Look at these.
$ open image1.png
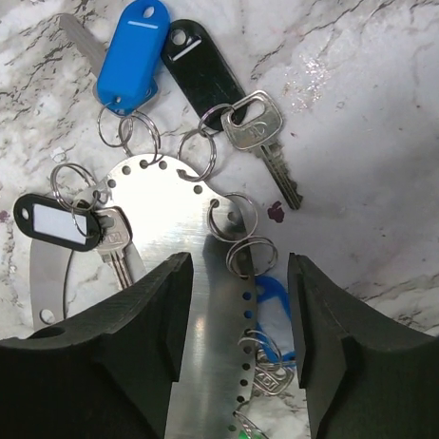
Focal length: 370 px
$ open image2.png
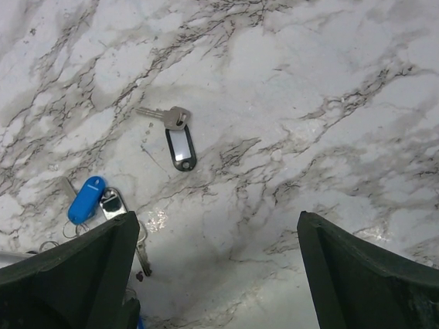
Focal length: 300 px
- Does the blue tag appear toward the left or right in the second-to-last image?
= left
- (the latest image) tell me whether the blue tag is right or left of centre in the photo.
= left
